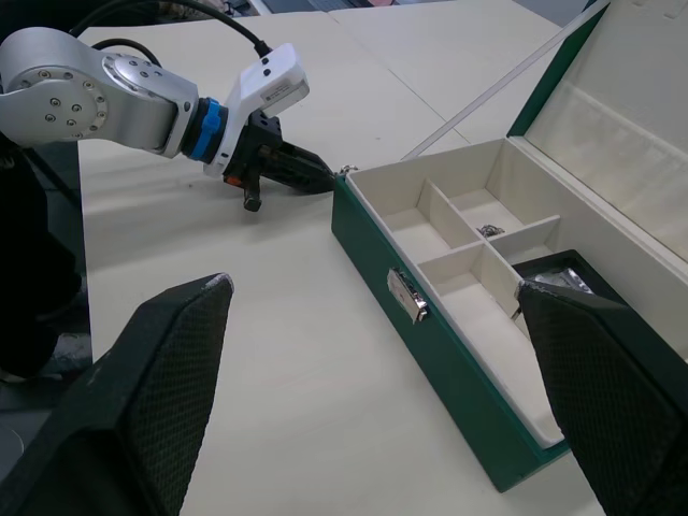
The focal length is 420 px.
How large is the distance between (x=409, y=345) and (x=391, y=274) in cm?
5.5

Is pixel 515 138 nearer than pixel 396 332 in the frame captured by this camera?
No

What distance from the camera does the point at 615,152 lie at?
0.31 metres

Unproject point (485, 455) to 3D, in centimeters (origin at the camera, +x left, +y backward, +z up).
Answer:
(-7.9, -23.1, -11.1)

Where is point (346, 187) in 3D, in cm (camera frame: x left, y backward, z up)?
(-0.2, -31.3, 5.1)

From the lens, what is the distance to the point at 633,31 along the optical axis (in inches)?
11.44

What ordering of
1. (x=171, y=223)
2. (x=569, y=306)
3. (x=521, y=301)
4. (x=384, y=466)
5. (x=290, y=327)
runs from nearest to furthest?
(x=569, y=306) < (x=521, y=301) < (x=384, y=466) < (x=290, y=327) < (x=171, y=223)

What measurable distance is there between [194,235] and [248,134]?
0.310 feet

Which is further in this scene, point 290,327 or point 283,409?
point 290,327

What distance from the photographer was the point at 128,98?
27.7 cm

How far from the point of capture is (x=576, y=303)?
0.262ft

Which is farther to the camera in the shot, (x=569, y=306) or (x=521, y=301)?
(x=521, y=301)

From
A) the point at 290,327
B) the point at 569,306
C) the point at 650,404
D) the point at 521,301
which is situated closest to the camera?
the point at 650,404

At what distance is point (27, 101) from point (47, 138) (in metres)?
0.03

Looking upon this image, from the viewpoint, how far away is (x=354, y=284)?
0.32 meters

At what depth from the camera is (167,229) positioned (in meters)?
0.35

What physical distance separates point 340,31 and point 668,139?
52.3cm

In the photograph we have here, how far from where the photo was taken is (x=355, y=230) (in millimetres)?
315

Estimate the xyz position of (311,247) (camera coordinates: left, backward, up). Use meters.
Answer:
(0.027, -0.345, 0.007)

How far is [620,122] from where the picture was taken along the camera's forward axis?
12.01 inches

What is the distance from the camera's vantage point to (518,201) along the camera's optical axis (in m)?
0.38

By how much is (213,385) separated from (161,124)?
0.27 metres

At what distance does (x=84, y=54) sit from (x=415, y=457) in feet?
1.06
